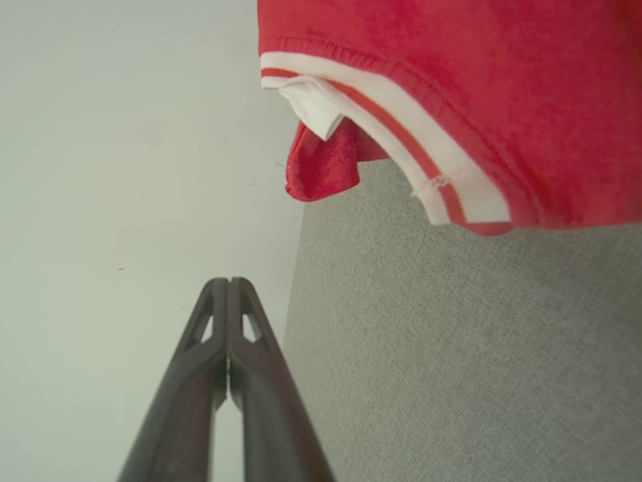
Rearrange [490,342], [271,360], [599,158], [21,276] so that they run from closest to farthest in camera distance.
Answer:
[271,360] < [599,158] < [490,342] < [21,276]

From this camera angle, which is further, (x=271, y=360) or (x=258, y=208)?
(x=258, y=208)

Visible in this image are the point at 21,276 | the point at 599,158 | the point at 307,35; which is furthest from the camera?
the point at 21,276

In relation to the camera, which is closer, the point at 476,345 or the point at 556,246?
the point at 556,246

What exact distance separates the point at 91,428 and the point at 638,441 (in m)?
0.905

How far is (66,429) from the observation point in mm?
746

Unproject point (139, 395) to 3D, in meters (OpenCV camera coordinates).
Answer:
(-0.352, 0.305, 0.741)

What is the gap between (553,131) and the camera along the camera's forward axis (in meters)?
0.105

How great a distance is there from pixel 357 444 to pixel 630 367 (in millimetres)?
199

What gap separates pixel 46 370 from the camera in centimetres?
66.3

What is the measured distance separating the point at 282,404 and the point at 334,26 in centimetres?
12.4

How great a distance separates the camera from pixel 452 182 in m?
0.111

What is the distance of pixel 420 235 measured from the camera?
0.730ft

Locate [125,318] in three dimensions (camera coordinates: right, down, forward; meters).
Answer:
(-0.334, 0.133, 0.650)

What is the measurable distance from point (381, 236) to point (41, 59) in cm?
47.9

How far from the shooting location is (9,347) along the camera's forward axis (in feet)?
2.037

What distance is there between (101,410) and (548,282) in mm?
843

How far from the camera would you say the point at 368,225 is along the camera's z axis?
28.2cm

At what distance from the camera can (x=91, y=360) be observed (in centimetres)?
67.7

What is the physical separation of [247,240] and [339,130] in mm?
482

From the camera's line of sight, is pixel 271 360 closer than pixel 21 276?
Yes

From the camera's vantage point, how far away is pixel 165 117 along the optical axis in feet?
1.692

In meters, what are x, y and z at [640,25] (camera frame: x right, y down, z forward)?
(0.069, -0.047, 0.099)
